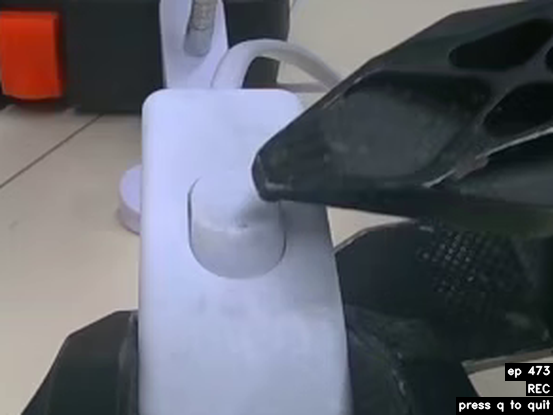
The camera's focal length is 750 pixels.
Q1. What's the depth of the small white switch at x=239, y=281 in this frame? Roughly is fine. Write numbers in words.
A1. eight centimetres

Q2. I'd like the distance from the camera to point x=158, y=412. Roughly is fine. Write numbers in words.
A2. eight centimetres

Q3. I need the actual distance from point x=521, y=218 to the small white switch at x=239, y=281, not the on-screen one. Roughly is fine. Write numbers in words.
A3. three centimetres

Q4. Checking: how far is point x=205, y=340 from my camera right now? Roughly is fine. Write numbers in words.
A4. eight centimetres

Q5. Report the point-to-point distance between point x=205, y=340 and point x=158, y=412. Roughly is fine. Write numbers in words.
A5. one centimetre

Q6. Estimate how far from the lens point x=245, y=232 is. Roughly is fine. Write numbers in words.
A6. eight centimetres

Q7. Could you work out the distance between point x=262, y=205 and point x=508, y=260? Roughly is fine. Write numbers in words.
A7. seven centimetres

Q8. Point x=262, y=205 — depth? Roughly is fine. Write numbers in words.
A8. nine centimetres

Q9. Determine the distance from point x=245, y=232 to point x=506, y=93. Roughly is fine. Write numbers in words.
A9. three centimetres

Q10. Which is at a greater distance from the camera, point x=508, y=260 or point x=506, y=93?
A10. point x=508, y=260

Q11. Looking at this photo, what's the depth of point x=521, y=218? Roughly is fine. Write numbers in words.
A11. eight centimetres

